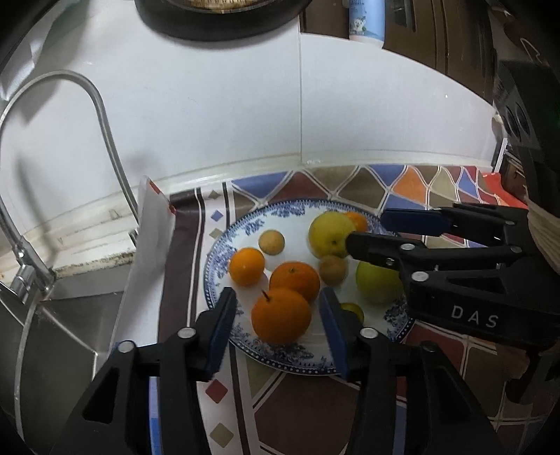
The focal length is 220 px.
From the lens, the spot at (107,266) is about 246 mm away.
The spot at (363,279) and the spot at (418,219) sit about 66 mm from each other.
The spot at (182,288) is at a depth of 203 mm.
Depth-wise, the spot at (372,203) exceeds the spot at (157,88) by 114 mm.
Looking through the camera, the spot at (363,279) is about 164 mm away.
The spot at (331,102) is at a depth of 261 mm.
